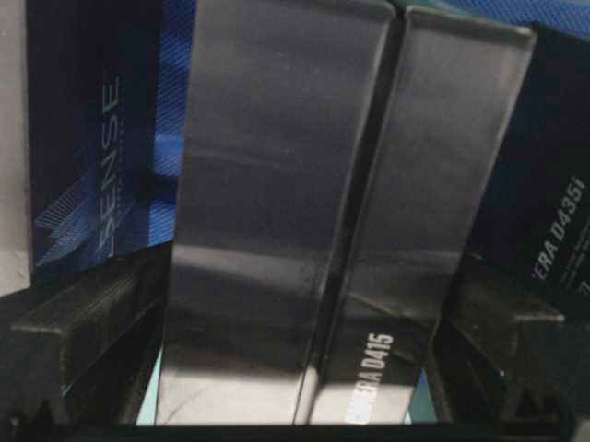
Depth check: is the spot at [424, 102] in front of the spot at [361, 344] from the camera's point of view? Return a boolean.
=> True
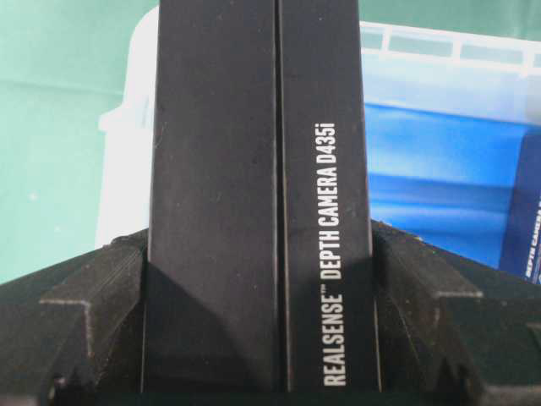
Depth check: is the spot at [505, 369] in front of the spot at [346, 75] from the camera's point of view? Return a boolean.
=> True
